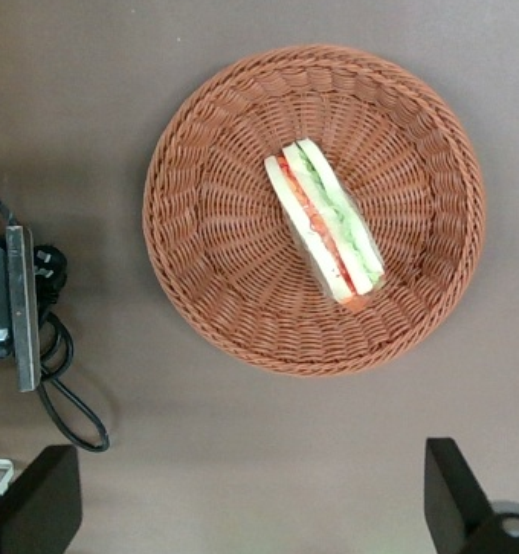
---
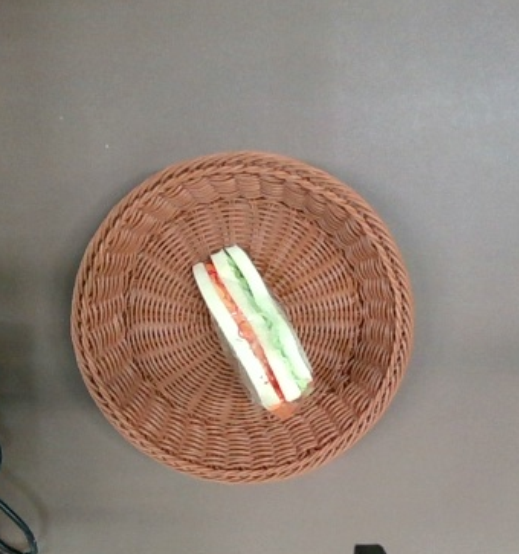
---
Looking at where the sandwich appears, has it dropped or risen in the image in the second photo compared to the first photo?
dropped
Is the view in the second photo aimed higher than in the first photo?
yes
